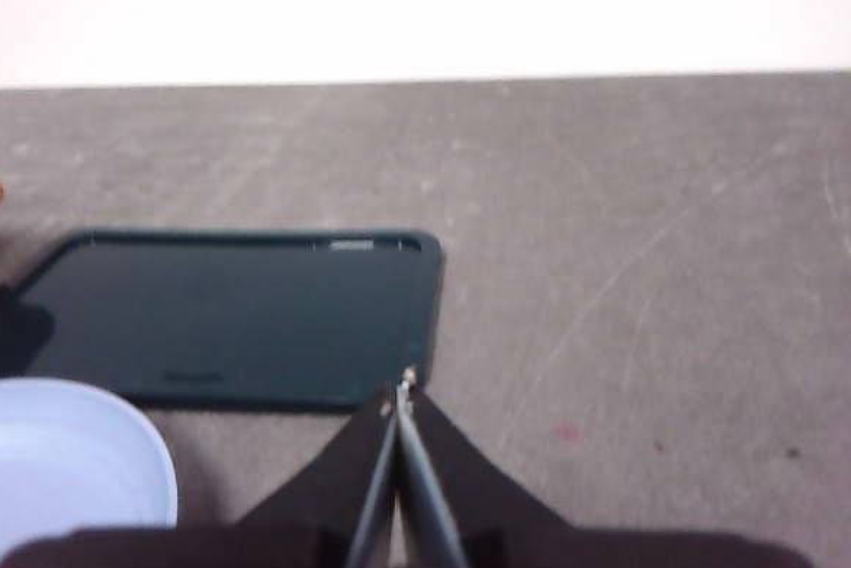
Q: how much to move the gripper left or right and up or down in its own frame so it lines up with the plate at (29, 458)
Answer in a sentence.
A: It's 166 millimetres to the left and 112 millimetres down.
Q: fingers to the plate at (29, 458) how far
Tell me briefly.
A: Approximately 245 millimetres.
